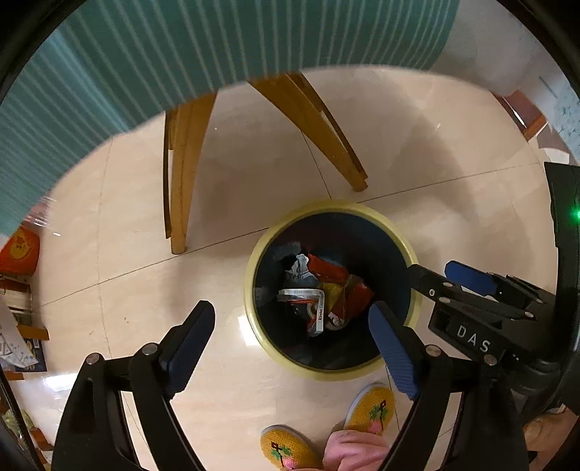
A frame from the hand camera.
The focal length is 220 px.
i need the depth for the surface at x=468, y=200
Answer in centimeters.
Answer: 54.8 cm
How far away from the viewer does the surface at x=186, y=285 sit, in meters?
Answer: 0.513 m
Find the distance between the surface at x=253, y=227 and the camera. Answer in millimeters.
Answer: 542 mm
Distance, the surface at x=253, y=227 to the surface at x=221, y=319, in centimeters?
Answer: 23.7 cm
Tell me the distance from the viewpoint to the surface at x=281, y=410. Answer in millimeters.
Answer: 436 mm
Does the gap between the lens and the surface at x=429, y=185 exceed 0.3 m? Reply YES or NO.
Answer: YES
